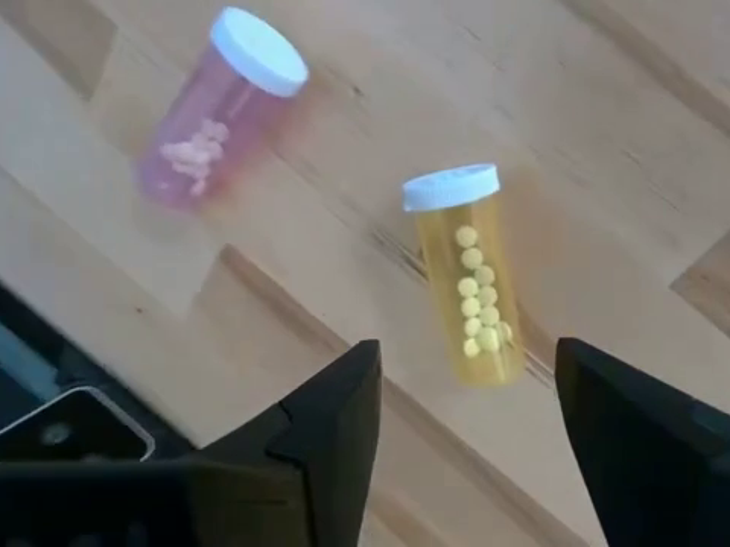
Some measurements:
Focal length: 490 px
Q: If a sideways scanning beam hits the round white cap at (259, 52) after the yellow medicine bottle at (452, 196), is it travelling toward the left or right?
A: left
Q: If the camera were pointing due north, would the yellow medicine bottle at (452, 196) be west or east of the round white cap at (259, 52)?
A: east
